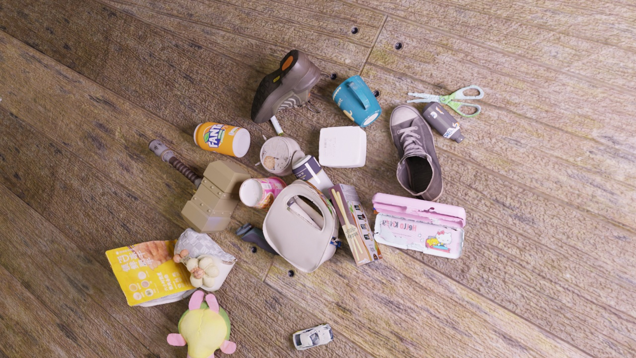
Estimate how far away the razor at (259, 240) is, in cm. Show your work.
Opposite edges: (236, 231), (278, 253)
Physical span parallel to the image plane ≈ 12.5 cm
Span in pixels = √((278 - 236)² + (253 - 231)²) = 47 px
Focal length ≈ 460 px
Distance = focal length · physical span / span in pixels = 460 · 12.5 / 47 = 122.3 cm
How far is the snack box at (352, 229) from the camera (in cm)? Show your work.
Opposite edges: (338, 183), (369, 262)
Physical span parallel to the image plane ≈ 19.6 cm
Span in pixels = √((369 - 338)² + (262 - 183)²) = 85 px
Distance = focal length · physical span / span in pixels = 460 · 19.6 / 85 = 106.1 cm
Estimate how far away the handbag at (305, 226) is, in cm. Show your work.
Opposite edges: (275, 198), (332, 256)
Physical span parallel to the image plane ≈ 19.6 cm
Span in pixels = √((332 - 275)² + (256 - 198)²) = 81 px
Distance = focal length · physical span / span in pixels = 460 · 19.6 / 81 = 111.3 cm
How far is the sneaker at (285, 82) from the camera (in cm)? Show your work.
Opposite edges: (312, 62), (253, 122)
Physical span parallel to the image plane ≈ 21.3 cm
Span in pixels = √((312 - 253)² + (122 - 62)²) = 84 px
Distance = focal length · physical span / span in pixels = 460 · 21.3 / 84 = 116.6 cm
